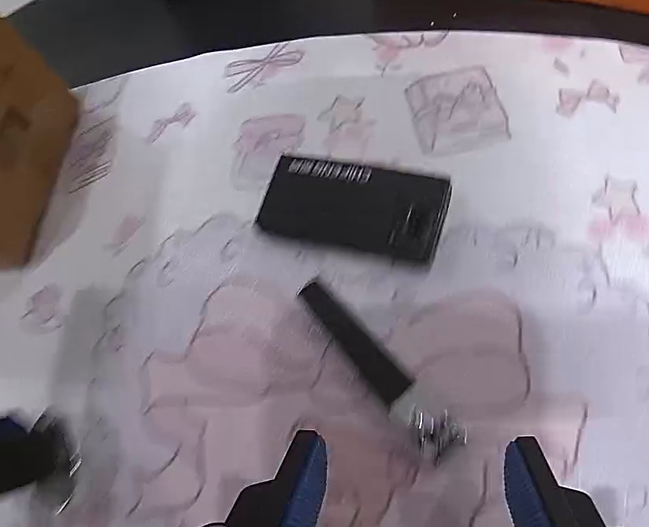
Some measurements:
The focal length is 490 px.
the slim black strip at [355, 348] depth (from camera):
0.157 m
how much farther the spot at [305, 276] is than the spot at [447, 466]:
0.039 m
the spot at [142, 501] camera distance:
0.158 m
the spot at [99, 485] depth (from camera):
0.168 m
